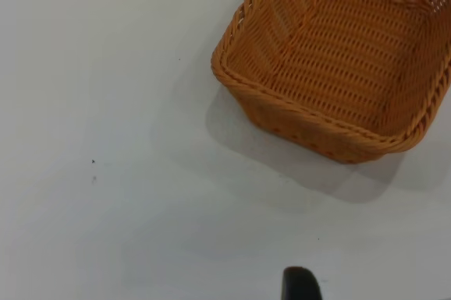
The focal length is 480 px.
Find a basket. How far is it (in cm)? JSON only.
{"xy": [346, 78], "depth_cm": 52.0}
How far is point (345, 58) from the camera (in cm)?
53.2
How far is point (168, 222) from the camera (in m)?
0.461
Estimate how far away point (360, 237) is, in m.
0.450
